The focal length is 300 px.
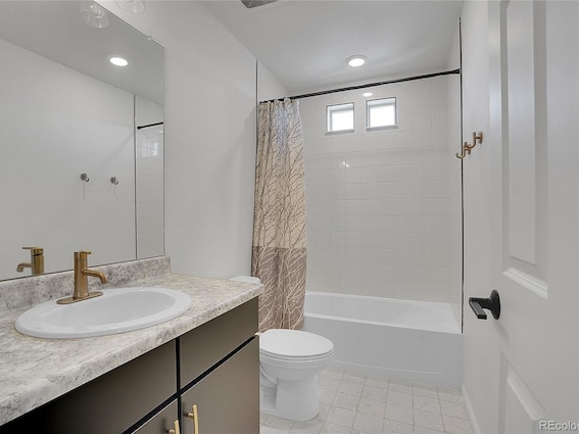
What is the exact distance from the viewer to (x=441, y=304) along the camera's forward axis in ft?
9.09

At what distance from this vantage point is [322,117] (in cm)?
320

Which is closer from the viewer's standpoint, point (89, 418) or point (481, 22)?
point (89, 418)

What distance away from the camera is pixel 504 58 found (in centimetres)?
73

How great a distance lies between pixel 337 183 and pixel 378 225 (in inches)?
23.0

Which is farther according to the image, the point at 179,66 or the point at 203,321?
the point at 179,66

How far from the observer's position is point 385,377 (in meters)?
2.24

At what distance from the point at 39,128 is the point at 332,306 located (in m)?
2.69

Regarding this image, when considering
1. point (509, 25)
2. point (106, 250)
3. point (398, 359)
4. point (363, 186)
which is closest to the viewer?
point (509, 25)

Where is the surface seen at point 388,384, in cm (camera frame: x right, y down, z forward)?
(69, 117, 215)

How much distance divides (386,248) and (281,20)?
2130 millimetres

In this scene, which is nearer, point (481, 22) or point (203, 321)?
point (203, 321)

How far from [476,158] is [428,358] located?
4.55 feet

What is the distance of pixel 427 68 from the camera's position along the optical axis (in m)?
2.85

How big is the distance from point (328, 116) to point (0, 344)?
10.0 feet

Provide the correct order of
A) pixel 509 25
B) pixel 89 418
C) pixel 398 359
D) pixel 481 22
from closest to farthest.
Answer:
pixel 89 418 < pixel 509 25 < pixel 481 22 < pixel 398 359

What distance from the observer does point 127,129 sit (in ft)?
4.55

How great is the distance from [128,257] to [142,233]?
0.45 feet

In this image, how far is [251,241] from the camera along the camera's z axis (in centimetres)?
251

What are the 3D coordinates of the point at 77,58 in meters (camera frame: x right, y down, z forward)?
(-0.84, -0.63, 1.17)

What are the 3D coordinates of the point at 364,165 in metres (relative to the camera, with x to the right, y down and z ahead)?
(0.74, -0.51, 3.04)

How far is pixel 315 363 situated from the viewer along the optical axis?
1679mm

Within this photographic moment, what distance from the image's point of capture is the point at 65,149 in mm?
1124
